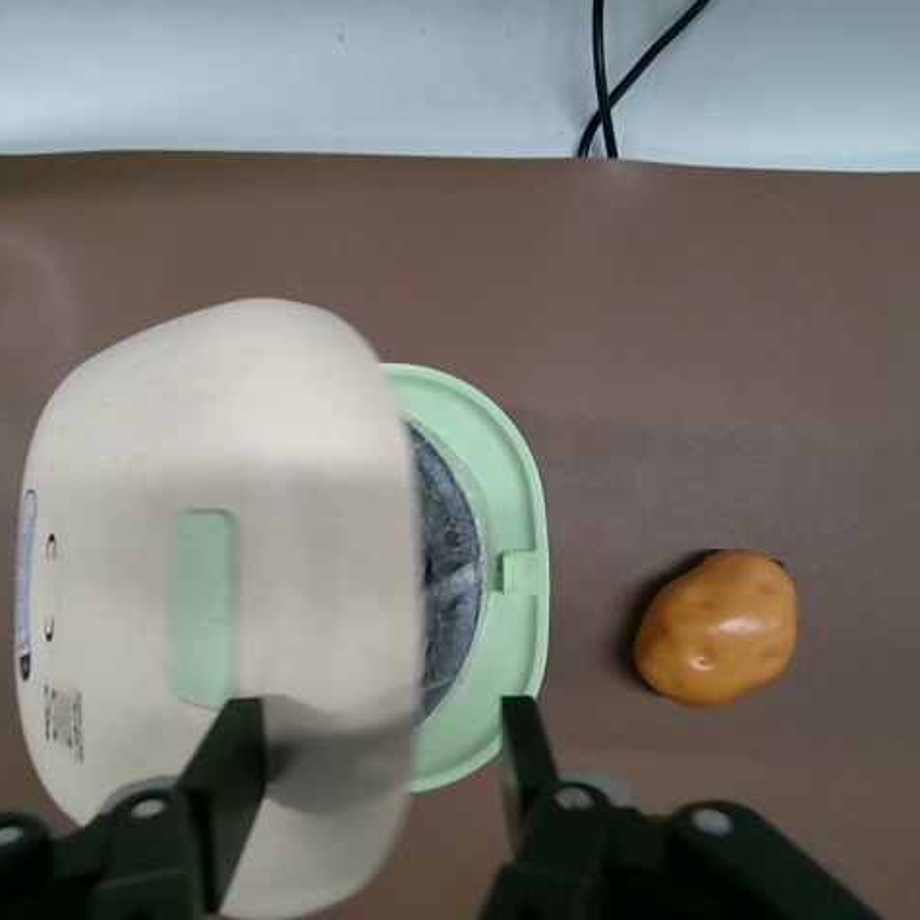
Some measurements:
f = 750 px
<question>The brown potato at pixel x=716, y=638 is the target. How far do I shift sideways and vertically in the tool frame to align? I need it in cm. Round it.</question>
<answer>Right 15 cm, then down 6 cm</answer>
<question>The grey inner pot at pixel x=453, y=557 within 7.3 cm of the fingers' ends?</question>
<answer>No</answer>
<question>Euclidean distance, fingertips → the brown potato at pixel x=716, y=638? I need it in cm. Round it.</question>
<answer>About 26 cm</answer>
